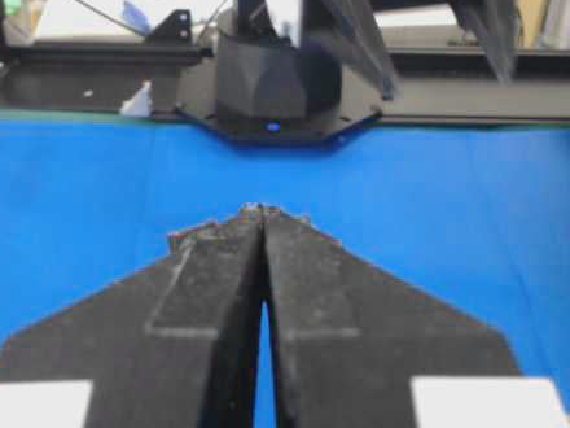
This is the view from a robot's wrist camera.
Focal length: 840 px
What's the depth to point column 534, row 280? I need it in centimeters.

Approximately 62.4 cm.

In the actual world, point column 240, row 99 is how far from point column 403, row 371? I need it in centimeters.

Approximately 70.9 cm.

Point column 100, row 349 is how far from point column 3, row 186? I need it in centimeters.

Approximately 65.0 cm.

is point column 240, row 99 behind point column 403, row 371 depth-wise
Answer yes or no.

Yes.

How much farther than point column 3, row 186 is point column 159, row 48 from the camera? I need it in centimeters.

Approximately 21.9 cm.

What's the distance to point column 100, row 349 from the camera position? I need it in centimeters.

Approximately 8.0 cm.

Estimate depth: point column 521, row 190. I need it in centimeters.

Approximately 72.8 cm.

